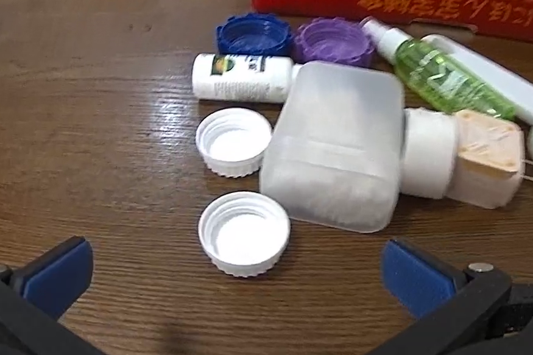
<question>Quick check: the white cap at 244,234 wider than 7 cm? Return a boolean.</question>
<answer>false</answer>
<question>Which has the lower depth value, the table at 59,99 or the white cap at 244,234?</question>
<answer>the white cap</answer>
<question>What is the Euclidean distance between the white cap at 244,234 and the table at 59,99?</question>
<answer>17.8 cm</answer>
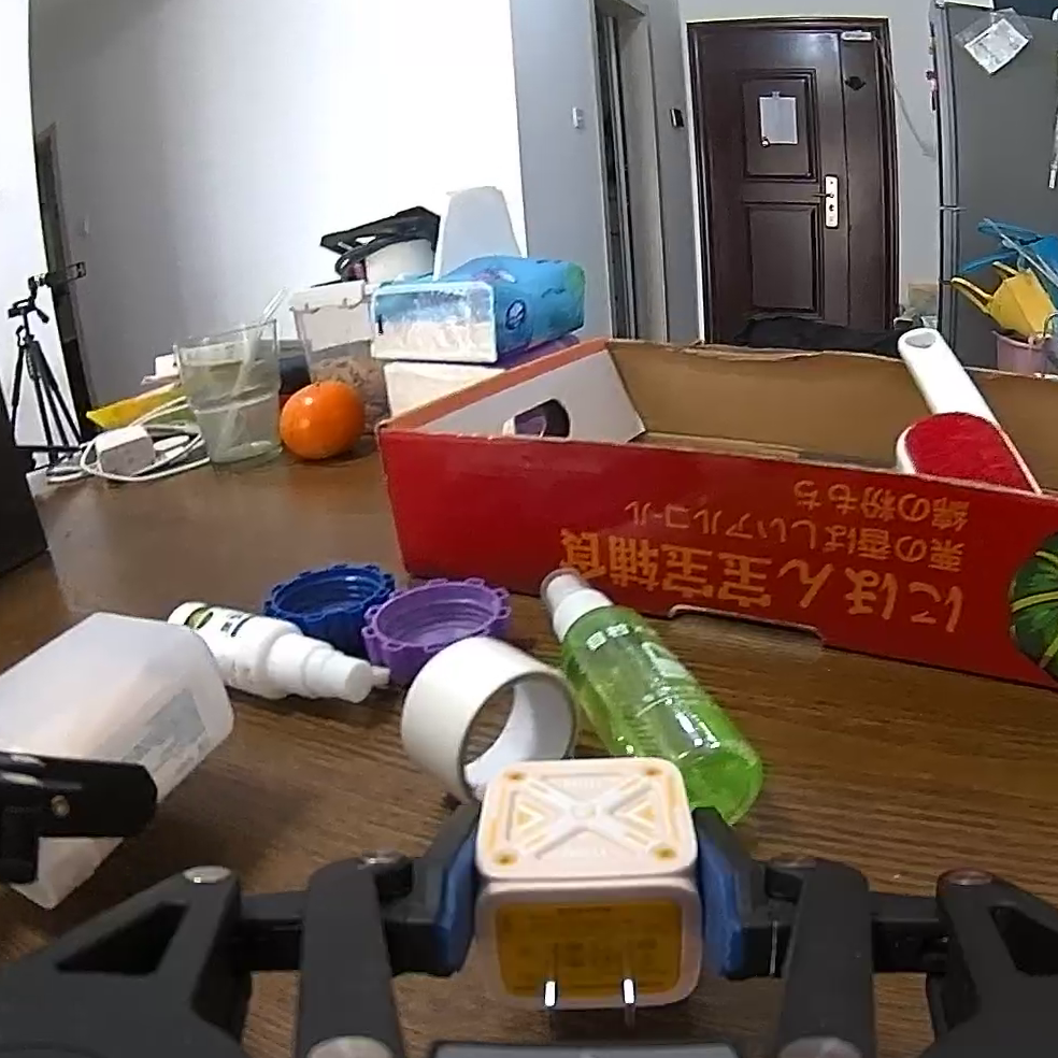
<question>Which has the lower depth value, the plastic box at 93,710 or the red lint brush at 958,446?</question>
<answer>the plastic box</answer>
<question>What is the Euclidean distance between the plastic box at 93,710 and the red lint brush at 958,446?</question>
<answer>33.8 cm</answer>
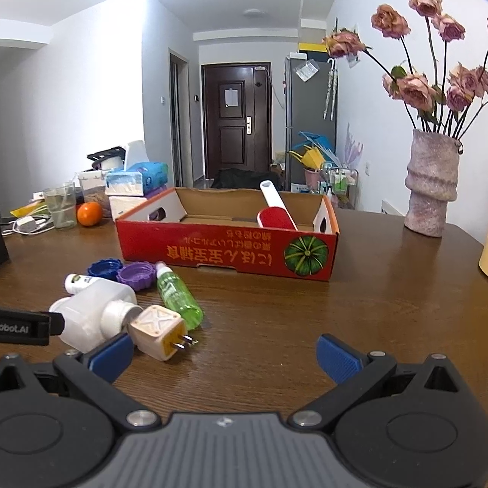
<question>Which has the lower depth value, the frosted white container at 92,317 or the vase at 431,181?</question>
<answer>the frosted white container</answer>
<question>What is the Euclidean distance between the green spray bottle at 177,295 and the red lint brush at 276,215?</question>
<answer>23.5 cm</answer>
